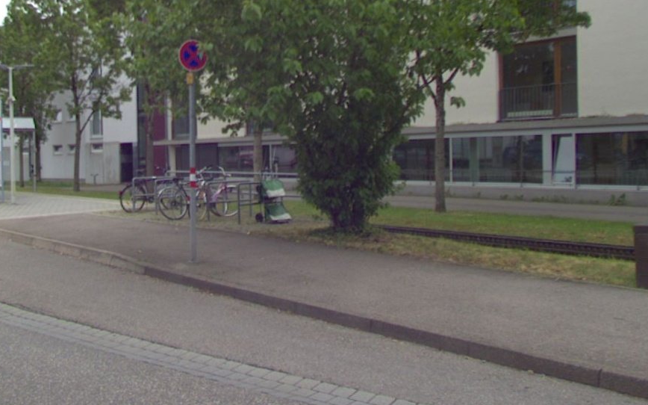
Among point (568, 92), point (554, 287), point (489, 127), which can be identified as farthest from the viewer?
point (568, 92)

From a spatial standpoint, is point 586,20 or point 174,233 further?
point 586,20

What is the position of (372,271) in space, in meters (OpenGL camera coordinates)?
(0.53, -0.79, -9.31)

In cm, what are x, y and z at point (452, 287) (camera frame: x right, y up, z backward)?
(130, -86, -842)

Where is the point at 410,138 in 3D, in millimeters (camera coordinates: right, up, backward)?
(1312, 984, -12251)

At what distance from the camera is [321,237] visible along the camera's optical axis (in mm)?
12137

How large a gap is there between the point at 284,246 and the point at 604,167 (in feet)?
59.5

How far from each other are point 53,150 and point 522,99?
3128 centimetres

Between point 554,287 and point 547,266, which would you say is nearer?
point 554,287

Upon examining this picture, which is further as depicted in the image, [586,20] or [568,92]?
[568,92]

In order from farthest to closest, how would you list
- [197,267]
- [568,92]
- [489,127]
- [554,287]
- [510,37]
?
[568,92], [489,127], [510,37], [197,267], [554,287]

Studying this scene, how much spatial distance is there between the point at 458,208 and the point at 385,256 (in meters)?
11.1

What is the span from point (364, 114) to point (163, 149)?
2958cm

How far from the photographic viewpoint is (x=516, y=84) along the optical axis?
28147 millimetres

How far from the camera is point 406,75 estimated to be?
1169 cm

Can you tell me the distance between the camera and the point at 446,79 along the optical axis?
10.9 metres

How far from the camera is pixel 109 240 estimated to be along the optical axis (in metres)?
11.9

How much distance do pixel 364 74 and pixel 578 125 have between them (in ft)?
46.1

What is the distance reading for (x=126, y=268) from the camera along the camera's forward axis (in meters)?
10.2

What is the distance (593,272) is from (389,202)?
3.48m

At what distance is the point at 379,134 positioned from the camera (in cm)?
1221

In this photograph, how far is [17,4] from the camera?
102 feet

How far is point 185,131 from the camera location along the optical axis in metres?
40.0
